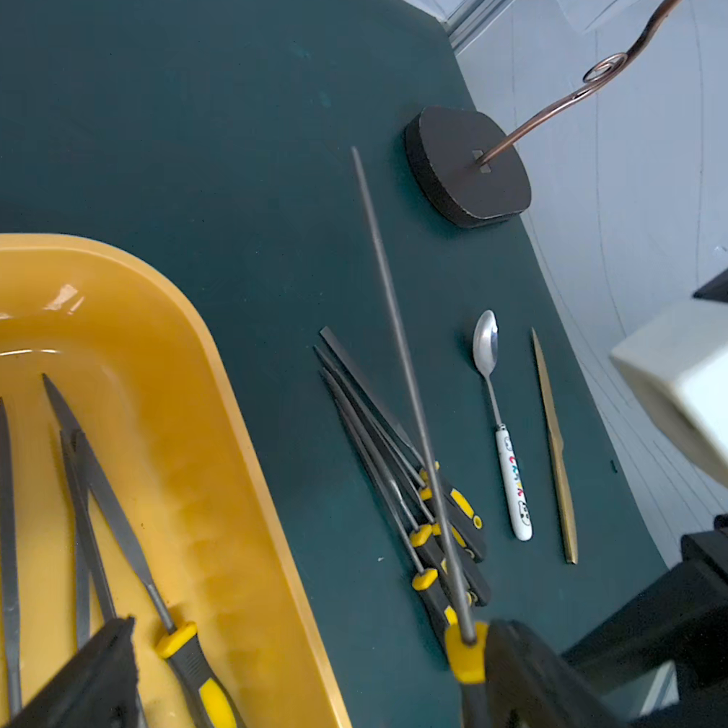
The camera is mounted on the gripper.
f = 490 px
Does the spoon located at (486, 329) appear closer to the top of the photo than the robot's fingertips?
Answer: yes
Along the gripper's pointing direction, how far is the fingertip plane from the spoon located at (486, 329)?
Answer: 32.7 centimetres
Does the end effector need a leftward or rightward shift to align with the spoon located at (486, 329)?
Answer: right
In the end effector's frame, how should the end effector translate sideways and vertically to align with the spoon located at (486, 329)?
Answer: right 14.4 centimetres / down 6.7 centimetres
